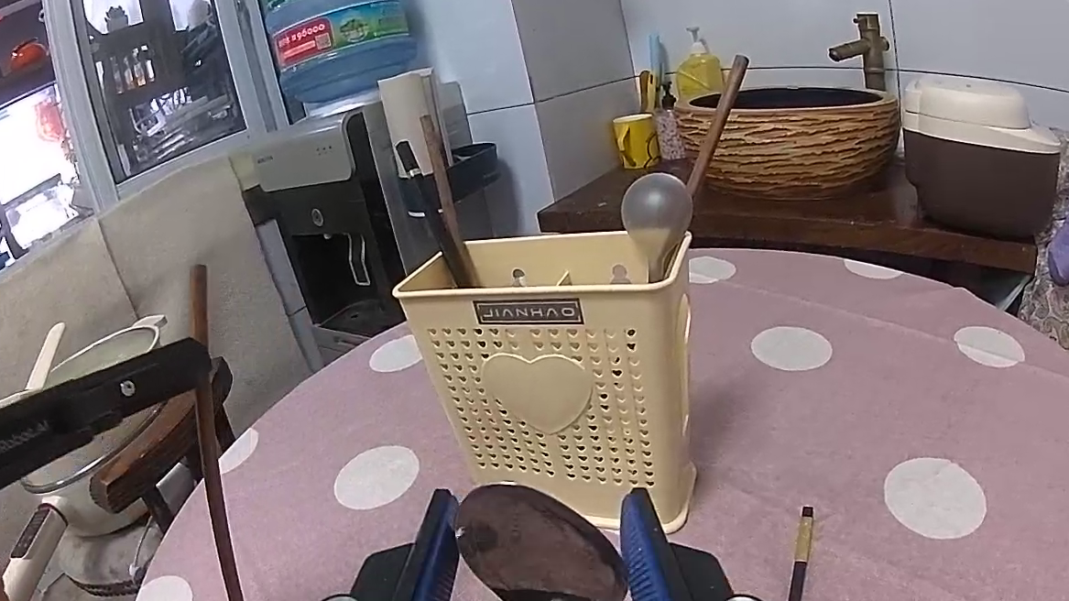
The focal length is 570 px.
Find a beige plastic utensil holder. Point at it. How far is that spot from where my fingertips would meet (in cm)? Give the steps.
Where the fingertips would meet: pixel (544, 517), depth ≈ 12.9 cm
Beige plastic utensil holder: pixel (559, 370), depth ≈ 26.4 cm
Forward = object depth - fingertip depth = 26.4 - 12.9 = 13.5 cm
Right of the fingertips ≈ 0.8 cm
Down from the fingertips ≈ -3.3 cm
Distance = √(forward² + right² + down²) = √(13.5² + 0.8² + (-3.3)²) = 13.9 cm
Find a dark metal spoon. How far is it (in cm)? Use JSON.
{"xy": [523, 544], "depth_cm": 11.7}
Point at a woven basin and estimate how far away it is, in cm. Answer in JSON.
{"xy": [803, 143], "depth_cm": 66.9}
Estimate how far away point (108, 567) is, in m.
0.503
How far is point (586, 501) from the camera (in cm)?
31.2
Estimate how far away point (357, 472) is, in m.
0.409
